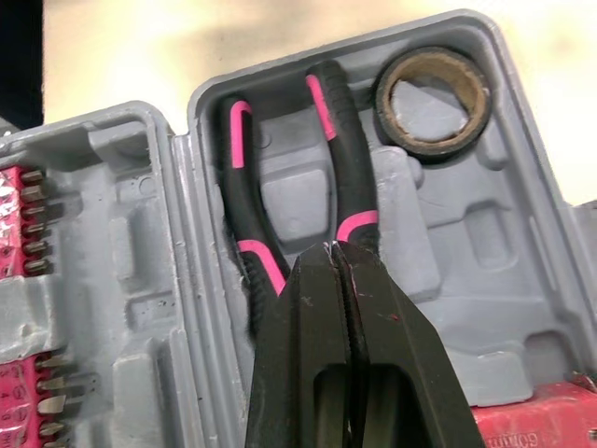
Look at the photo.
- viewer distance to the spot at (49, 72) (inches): 7.1
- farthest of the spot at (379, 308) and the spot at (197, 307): spot at (197, 307)
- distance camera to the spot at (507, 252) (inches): 5.0
